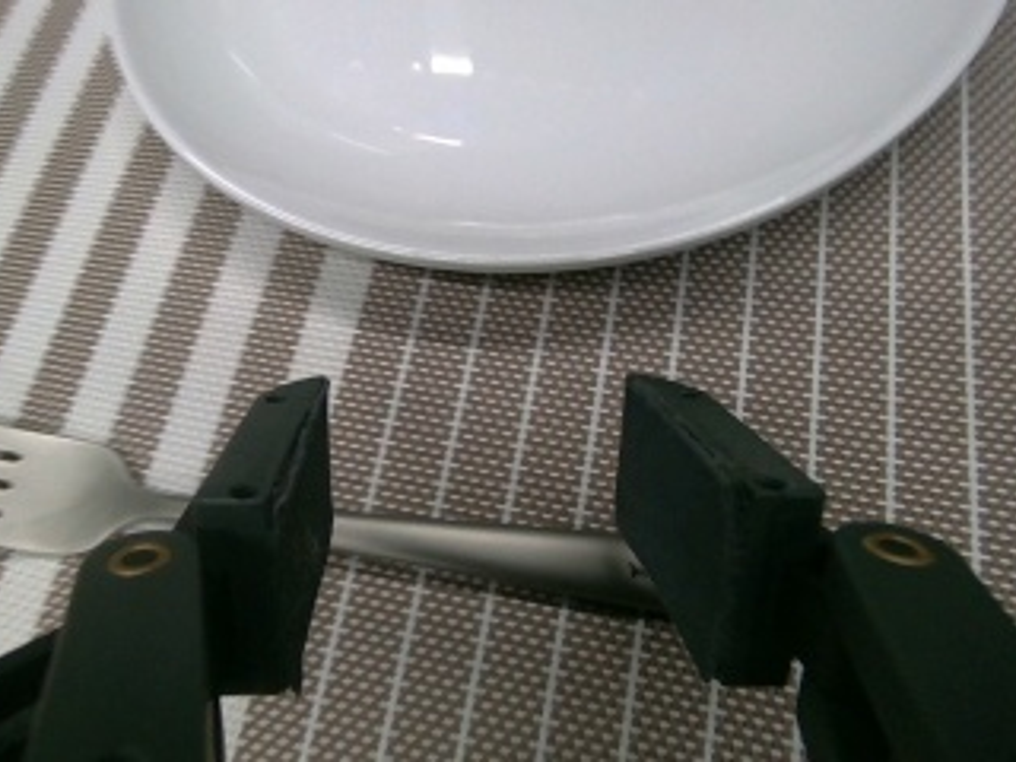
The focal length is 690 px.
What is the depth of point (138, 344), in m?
0.149
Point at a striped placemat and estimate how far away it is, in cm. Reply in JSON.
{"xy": [26, 284], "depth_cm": 15.9}
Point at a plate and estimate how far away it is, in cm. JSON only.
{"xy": [493, 134], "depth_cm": 15.3}
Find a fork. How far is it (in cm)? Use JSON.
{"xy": [33, 493], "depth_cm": 13.7}
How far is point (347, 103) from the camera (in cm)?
16.0
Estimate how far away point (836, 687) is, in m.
0.064
